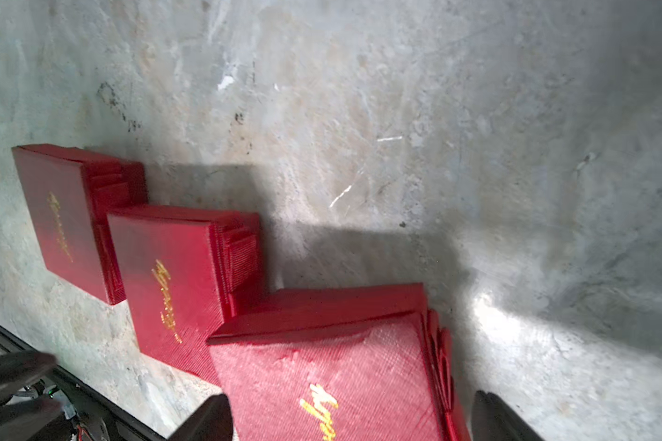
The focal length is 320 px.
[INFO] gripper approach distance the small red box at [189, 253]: 2.6 inches
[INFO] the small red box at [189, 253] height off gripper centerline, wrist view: up 0.5 inches
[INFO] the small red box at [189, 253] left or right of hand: left
